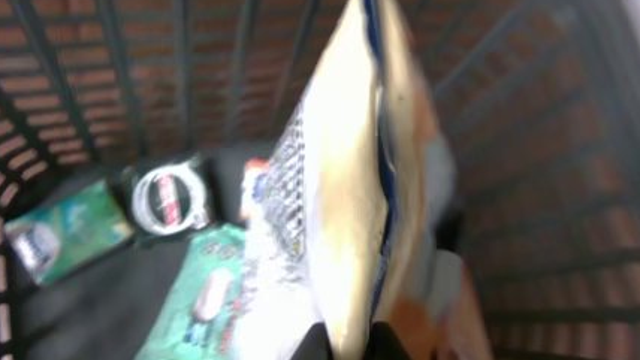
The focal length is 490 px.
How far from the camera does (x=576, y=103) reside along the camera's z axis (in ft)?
0.959

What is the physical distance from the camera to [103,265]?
15.78 inches

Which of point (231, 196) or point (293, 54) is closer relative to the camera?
point (293, 54)

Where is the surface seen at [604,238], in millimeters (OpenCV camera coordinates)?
(176, 36, 290)

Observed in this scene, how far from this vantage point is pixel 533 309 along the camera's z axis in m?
0.355

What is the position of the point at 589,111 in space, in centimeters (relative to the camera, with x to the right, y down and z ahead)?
(16.3, -4.2, 28.4)

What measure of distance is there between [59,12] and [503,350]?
1.205 ft

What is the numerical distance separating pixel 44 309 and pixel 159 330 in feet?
0.284

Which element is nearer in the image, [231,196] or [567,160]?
[567,160]

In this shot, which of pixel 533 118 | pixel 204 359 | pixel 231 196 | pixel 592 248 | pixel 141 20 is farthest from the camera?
pixel 231 196

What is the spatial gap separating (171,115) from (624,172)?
29.9cm

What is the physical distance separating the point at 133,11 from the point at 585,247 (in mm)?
300

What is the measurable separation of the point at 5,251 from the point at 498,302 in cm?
38.5

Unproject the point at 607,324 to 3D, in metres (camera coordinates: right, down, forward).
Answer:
(0.180, 0.091, 0.293)

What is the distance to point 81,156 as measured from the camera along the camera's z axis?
1.261ft

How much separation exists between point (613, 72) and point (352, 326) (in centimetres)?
26.1

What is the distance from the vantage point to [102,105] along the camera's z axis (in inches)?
12.79

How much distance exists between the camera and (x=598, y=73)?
10.80 inches

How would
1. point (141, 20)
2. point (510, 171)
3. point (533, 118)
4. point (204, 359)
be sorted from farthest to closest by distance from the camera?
point (204, 359) → point (510, 171) → point (533, 118) → point (141, 20)

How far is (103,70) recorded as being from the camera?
0.951 feet

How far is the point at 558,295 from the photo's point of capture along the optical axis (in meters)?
0.333

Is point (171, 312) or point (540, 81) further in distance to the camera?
point (171, 312)

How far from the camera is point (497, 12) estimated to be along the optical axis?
31.1 cm
